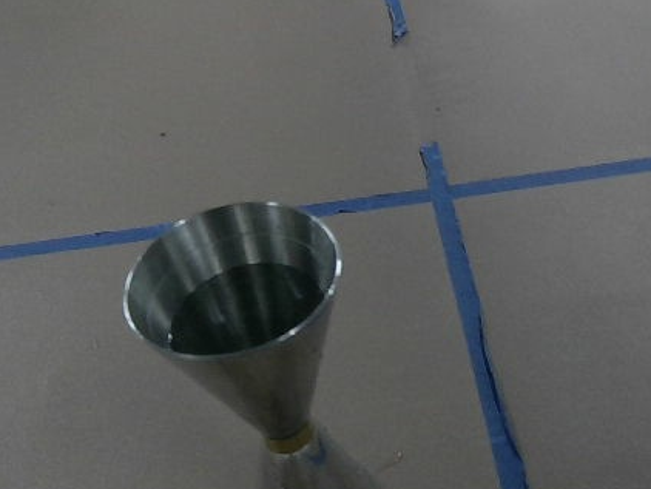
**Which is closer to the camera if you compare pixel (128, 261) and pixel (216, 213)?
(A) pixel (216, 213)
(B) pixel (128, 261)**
A

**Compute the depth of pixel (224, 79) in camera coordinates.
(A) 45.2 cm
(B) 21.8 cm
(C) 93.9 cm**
A

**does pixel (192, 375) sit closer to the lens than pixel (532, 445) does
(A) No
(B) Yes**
B

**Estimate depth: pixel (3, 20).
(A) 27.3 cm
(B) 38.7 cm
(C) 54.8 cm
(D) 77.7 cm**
C

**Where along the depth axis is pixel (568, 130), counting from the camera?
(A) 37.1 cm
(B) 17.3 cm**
A

